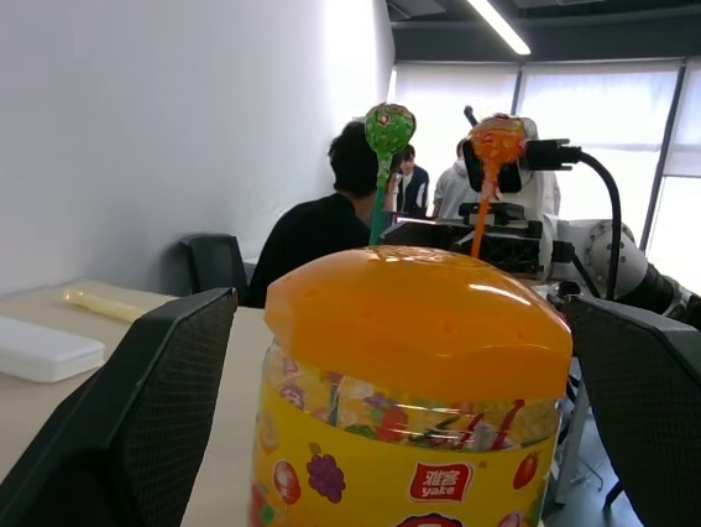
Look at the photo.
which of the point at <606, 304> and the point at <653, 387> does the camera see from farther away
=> point at <606, 304>
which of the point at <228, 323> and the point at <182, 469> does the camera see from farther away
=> point at <228, 323>
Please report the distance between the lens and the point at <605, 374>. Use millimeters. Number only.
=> 84
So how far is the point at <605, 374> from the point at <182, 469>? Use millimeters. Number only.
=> 72
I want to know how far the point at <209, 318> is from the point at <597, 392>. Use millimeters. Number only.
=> 71
